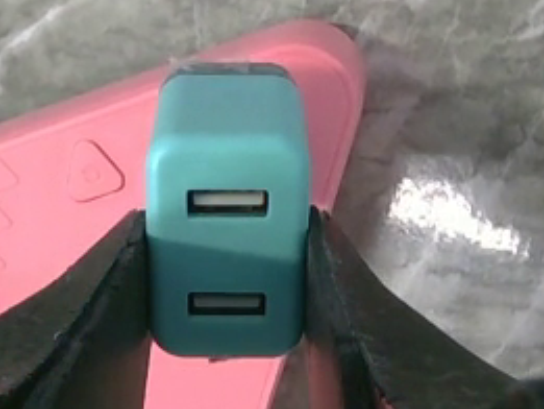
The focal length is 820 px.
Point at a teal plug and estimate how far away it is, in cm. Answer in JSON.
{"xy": [230, 157], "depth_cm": 12.4}
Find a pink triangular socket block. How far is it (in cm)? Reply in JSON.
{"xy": [26, 190], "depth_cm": 19.8}
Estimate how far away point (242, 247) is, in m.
0.128
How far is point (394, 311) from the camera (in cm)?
9.8
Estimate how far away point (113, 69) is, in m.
0.248
